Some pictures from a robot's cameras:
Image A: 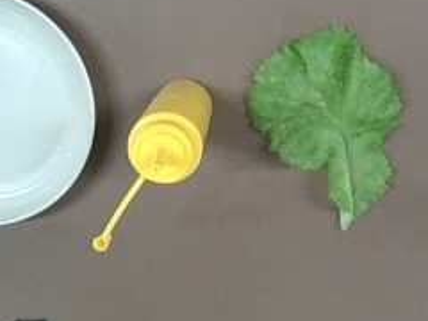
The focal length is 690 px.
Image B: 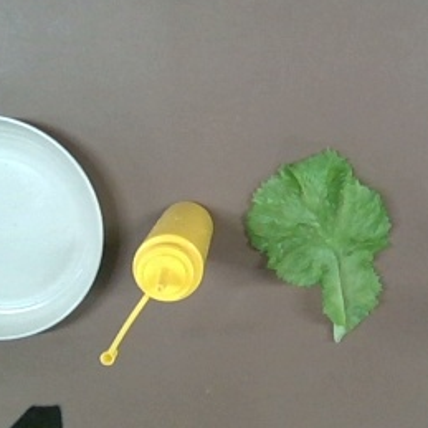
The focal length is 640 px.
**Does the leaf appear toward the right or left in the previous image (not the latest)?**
Right

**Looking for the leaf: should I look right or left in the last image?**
Right

